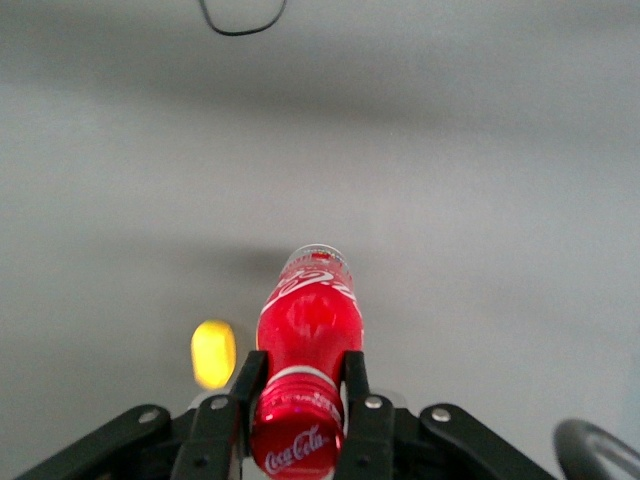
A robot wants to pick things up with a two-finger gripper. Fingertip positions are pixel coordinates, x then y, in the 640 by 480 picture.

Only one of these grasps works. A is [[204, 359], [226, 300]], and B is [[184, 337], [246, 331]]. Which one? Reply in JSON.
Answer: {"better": "B", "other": "finger_hits_object"}

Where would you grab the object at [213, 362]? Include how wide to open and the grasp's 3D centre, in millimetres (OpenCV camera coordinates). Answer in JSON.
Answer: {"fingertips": [[185, 349], [249, 347]], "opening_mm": 81, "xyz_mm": [-134, 135, 480]}

